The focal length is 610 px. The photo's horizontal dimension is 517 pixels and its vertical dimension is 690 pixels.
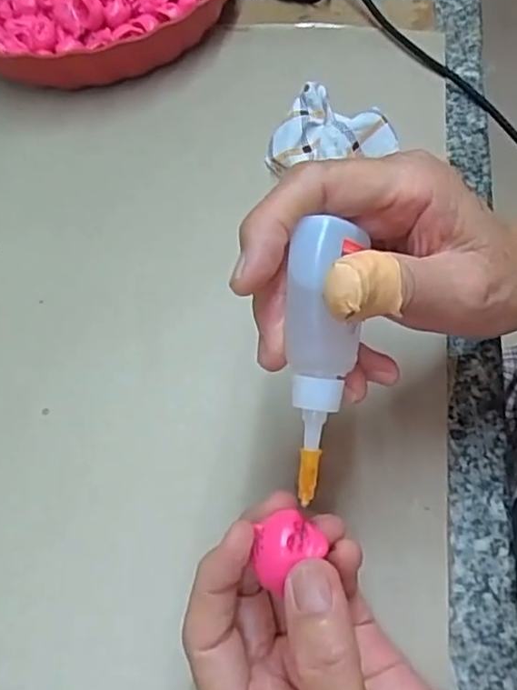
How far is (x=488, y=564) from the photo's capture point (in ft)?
0.905

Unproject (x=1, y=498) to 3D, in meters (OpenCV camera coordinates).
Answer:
(-0.123, 0.073, 0.301)

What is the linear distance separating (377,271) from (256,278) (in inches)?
1.46

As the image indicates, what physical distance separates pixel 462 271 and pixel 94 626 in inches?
8.21

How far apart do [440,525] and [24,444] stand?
20.5cm

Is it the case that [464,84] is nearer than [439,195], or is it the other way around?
[439,195]

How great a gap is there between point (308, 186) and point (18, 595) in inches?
8.58

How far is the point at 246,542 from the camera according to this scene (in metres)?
0.211

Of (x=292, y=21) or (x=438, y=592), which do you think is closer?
(x=438, y=592)

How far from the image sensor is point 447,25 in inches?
18.64

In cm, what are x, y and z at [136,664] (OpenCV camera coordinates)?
(-4.9, 12.8, 26.0)

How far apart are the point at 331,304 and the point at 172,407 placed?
0.159m

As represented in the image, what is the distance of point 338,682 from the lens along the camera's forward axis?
186 millimetres

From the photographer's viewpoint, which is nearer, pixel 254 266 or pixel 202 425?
pixel 254 266

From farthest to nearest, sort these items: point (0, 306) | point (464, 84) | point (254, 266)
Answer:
point (464, 84), point (0, 306), point (254, 266)

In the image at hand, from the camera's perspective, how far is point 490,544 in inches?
11.02

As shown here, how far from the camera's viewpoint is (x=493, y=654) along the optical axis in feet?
0.852

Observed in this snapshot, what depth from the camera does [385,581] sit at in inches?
10.55

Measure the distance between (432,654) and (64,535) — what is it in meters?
0.167

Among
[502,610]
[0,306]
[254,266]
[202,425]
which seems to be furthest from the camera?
[0,306]

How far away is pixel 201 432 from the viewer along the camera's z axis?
1.011 feet

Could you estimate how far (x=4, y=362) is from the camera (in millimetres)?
342

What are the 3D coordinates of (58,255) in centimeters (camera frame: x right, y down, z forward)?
(-12.6, -5.7, 38.2)
